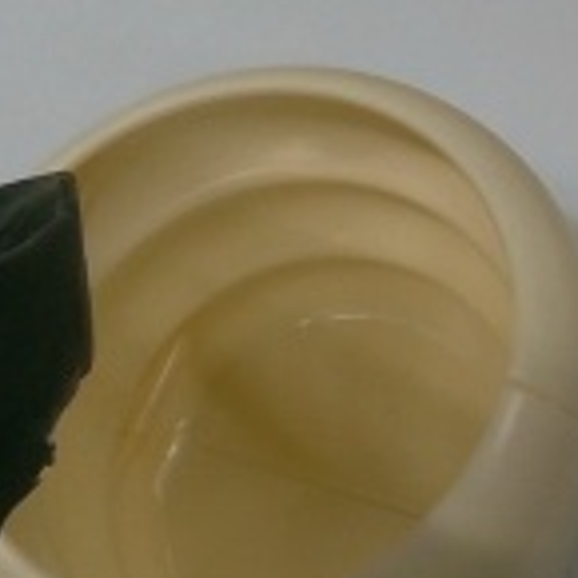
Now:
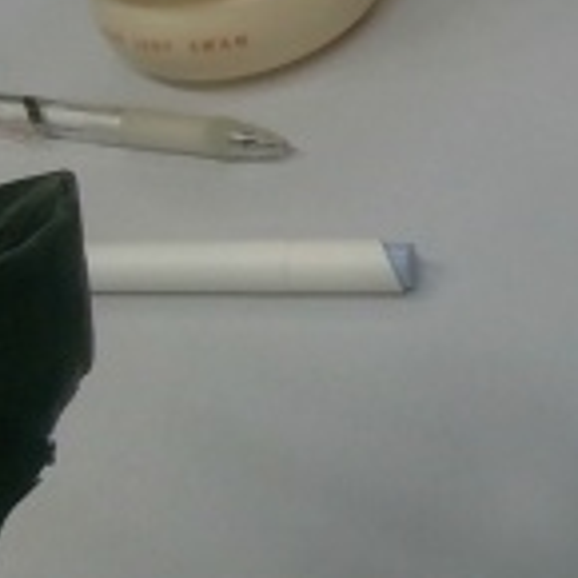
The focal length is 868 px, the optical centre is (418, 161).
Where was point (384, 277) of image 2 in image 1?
out of view
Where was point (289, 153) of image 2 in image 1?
out of view
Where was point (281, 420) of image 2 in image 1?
out of view
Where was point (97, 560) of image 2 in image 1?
out of view
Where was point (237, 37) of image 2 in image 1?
out of view
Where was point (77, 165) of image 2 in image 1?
out of view
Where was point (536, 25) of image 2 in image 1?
out of view
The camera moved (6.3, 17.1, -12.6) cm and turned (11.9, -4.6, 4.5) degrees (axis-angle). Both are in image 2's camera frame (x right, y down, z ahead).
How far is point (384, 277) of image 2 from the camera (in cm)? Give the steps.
Same point in image 1: out of view, so can't triangulate
Depth ≈ 19.8 cm
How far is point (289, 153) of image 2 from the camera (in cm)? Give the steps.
Same point in image 1: out of view, so can't triangulate
Depth ≈ 24.8 cm
